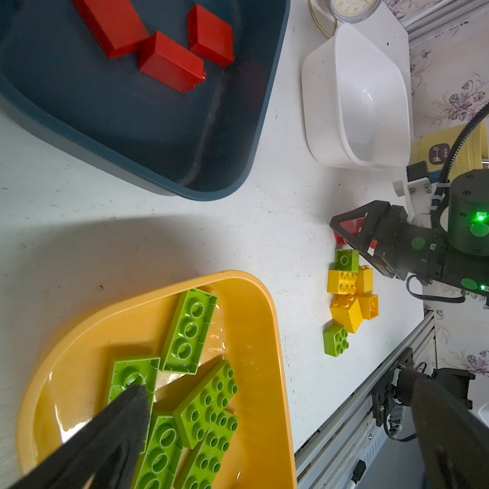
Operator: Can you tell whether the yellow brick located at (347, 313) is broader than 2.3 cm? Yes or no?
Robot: Yes.
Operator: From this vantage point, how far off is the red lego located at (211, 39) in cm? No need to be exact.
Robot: 25 cm.
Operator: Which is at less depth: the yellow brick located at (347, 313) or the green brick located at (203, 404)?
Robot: The green brick.
